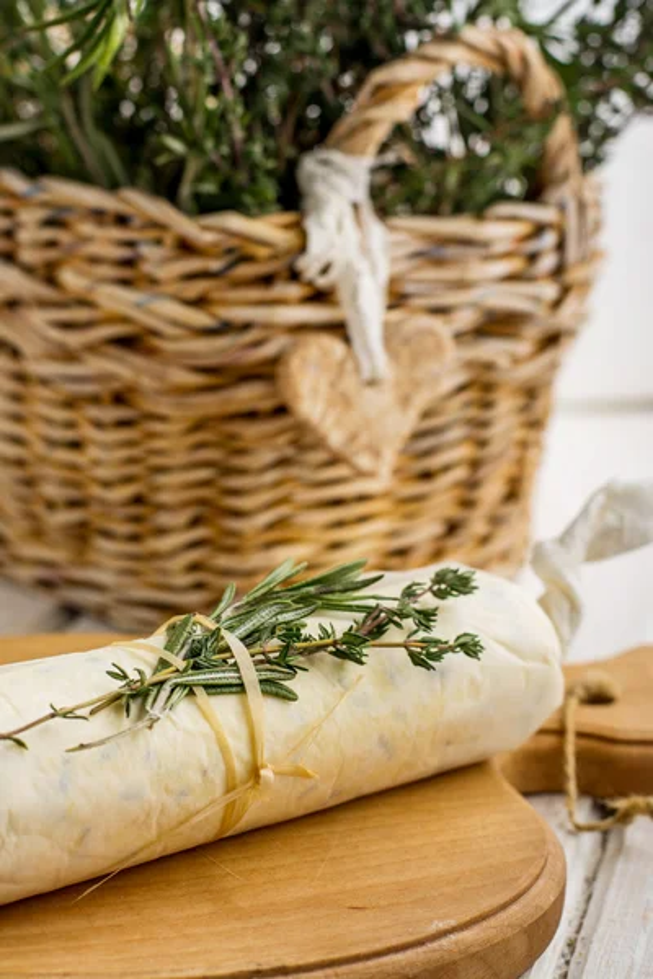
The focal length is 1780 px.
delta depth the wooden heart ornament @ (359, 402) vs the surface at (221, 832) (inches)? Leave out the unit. 6.0
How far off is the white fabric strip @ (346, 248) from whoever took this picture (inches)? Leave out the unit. 25.0
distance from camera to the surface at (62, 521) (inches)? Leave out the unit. 27.9
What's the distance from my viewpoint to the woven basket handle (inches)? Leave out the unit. 24.4
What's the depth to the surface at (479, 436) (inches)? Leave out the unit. 28.4
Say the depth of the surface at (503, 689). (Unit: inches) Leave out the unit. 21.1
